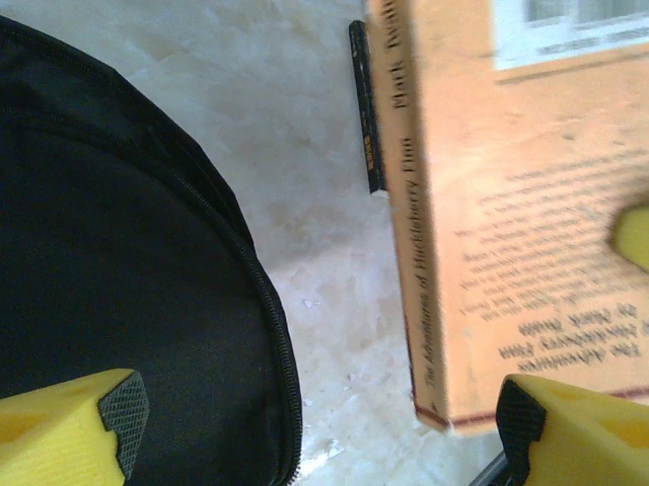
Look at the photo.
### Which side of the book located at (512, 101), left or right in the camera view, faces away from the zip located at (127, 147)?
right

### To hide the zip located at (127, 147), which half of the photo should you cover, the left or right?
left

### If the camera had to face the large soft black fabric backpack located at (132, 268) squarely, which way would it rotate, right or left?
left

